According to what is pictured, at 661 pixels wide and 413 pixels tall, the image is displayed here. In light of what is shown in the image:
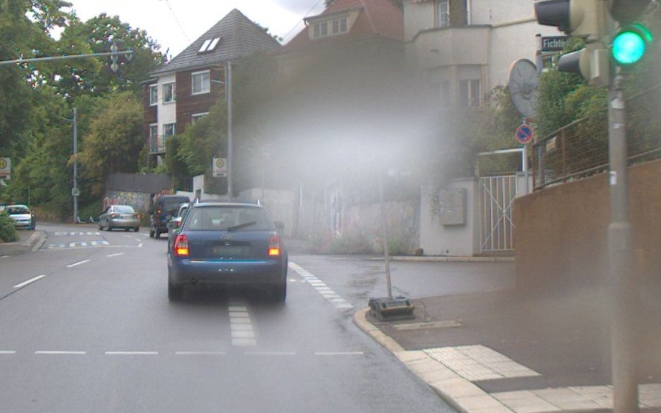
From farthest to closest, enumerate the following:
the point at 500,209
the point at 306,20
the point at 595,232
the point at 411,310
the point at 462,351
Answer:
the point at 306,20, the point at 500,209, the point at 411,310, the point at 595,232, the point at 462,351

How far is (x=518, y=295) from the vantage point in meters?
15.4

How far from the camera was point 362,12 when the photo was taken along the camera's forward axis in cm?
7636

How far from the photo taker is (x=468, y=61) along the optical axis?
1921 inches

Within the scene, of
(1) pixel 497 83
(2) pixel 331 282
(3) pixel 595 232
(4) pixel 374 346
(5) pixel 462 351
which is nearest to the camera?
(5) pixel 462 351

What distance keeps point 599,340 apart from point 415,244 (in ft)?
66.9

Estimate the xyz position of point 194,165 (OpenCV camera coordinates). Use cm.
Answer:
(-820, -232, 6920)

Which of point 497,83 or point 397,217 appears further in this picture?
point 497,83

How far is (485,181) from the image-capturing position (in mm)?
30506

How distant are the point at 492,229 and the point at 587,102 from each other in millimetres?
18312

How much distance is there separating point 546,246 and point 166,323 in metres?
4.85

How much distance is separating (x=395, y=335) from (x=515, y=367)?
269cm

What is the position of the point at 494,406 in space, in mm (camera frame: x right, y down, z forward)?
(1135, 1330, 8215)

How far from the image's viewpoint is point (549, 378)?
9.21 m

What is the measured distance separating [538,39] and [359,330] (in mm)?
36220

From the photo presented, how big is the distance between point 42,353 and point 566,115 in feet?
24.2

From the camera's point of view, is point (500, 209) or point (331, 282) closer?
point (331, 282)

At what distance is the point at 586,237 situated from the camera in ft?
43.1

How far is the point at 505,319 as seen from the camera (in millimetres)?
13211

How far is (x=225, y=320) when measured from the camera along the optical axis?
13832 millimetres

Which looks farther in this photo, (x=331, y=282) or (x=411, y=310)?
(x=331, y=282)

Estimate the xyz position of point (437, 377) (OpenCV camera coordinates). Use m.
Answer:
(0.90, 1.38, 9.89)

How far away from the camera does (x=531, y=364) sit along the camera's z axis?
9.99 metres
